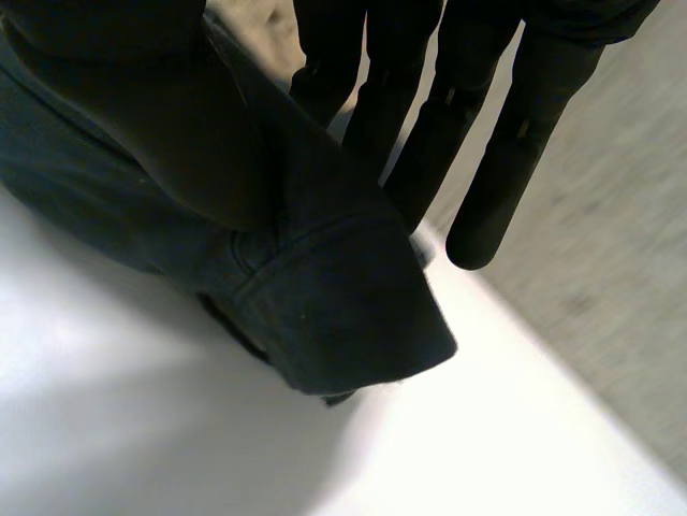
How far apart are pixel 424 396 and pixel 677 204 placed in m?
0.417

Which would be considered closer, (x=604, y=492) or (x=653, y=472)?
(x=604, y=492)

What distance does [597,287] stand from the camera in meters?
0.524

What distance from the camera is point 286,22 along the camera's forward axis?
2.036 ft

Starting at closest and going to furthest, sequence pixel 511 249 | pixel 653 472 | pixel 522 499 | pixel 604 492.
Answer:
pixel 522 499
pixel 604 492
pixel 653 472
pixel 511 249

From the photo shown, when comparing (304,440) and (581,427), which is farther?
(581,427)

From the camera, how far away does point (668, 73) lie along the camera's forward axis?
0.482 meters

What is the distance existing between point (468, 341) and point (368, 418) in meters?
0.195

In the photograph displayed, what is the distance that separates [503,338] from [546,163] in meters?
0.251

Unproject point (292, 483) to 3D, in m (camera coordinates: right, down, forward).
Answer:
(-0.019, 0.092, 0.169)

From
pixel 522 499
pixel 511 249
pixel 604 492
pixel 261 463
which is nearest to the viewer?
pixel 261 463

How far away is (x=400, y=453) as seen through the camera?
21.9 centimetres

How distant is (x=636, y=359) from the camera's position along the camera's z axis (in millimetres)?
500

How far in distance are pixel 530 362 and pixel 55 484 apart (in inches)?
17.49

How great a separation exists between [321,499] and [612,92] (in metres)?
0.567

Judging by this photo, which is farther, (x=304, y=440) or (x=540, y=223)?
(x=540, y=223)

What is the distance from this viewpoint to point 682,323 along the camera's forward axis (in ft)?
1.559

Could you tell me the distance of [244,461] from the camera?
6.46 inches

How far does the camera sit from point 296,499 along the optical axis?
0.165 metres

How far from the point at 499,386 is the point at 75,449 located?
31.4 cm

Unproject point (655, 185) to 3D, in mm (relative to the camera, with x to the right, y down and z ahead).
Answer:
(369, -81, 489)

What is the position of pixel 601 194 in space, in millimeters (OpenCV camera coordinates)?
(325, -75, 521)

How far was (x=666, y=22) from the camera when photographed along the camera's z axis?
1.582 feet
